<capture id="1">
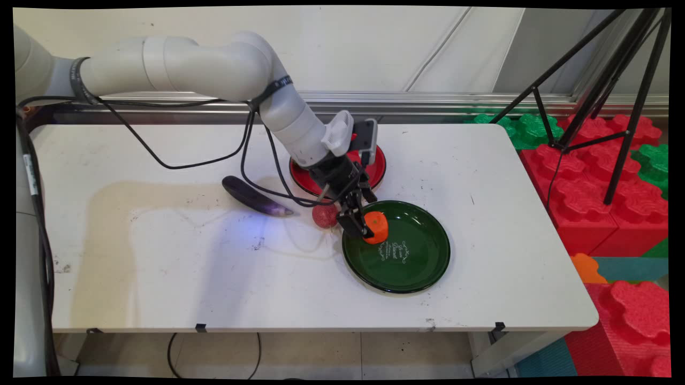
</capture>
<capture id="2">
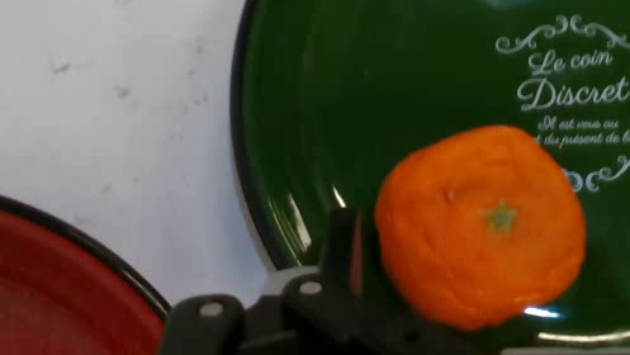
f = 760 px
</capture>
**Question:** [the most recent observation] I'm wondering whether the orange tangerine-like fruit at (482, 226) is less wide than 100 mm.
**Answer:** Yes.

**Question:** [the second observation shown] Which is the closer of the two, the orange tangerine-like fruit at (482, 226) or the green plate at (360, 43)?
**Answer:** The orange tangerine-like fruit is nearer.

